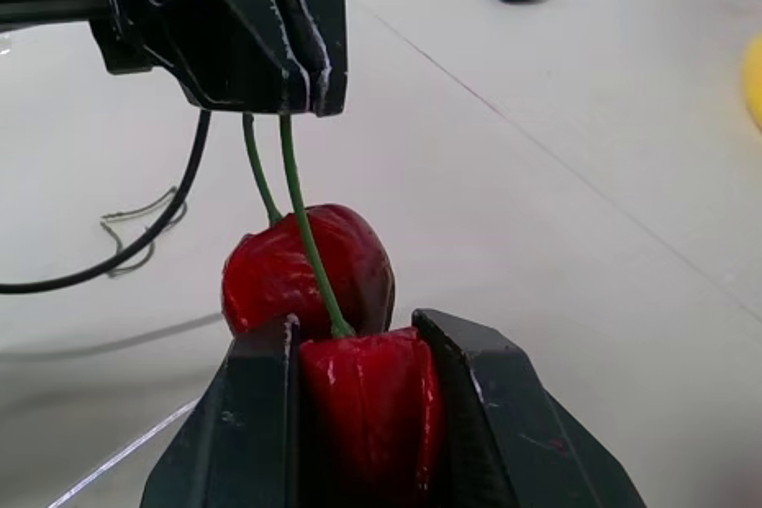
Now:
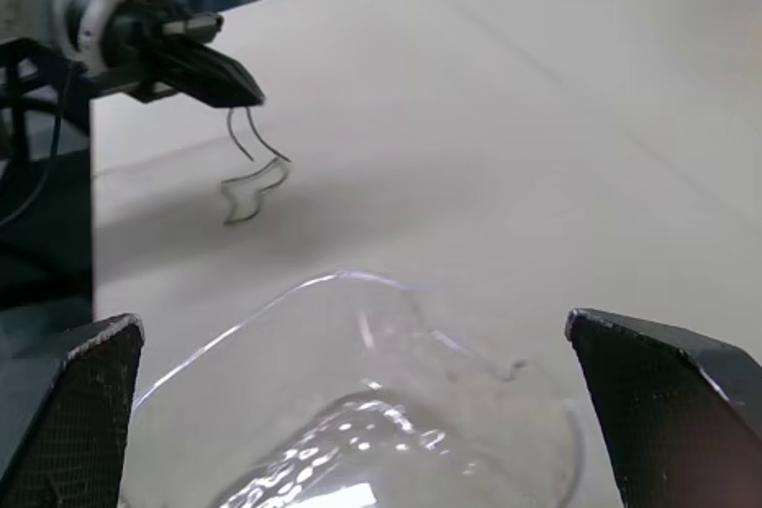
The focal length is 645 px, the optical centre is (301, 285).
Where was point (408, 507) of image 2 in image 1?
out of view
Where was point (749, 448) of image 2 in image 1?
on the gripper
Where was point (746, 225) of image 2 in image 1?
[736, 294]
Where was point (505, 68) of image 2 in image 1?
[442, 93]
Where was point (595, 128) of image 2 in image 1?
[550, 169]
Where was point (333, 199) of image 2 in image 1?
hidden
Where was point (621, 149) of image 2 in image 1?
[582, 196]
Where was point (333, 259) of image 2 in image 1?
hidden
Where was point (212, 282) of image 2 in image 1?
[85, 354]
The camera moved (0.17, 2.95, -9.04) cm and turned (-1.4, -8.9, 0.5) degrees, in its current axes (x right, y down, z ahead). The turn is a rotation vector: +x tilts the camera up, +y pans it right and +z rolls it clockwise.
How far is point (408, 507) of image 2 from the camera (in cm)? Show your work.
In image 1: out of view, so can't triangulate
Estimated depth ≈ 28.9 cm
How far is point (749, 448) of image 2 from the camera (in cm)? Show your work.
In image 1: it moves with the camera, so can't triangulate
Estimated depth ≈ 6.2 cm
